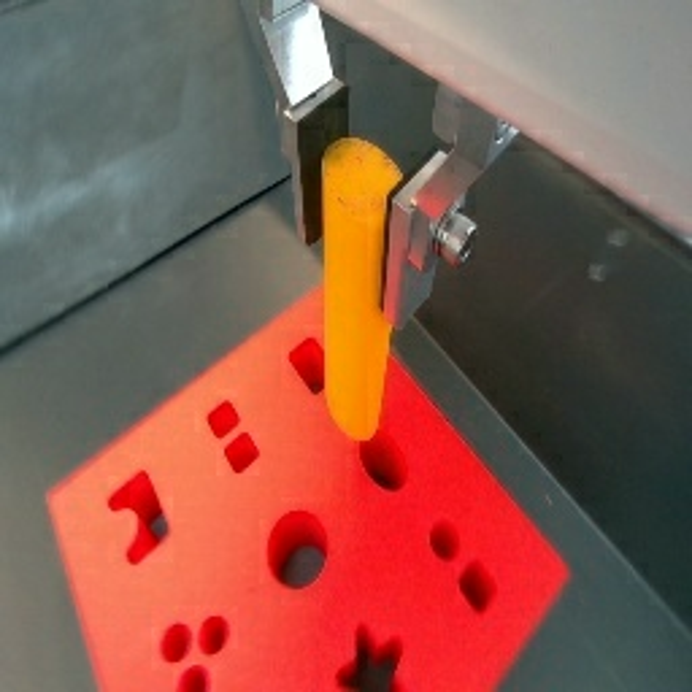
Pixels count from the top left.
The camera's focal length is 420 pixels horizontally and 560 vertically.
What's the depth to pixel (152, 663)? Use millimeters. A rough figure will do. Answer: 222
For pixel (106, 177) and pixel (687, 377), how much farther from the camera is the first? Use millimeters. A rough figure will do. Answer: 182
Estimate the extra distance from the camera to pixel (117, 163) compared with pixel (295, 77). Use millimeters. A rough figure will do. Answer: 296
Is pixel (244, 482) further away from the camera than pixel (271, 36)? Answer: yes
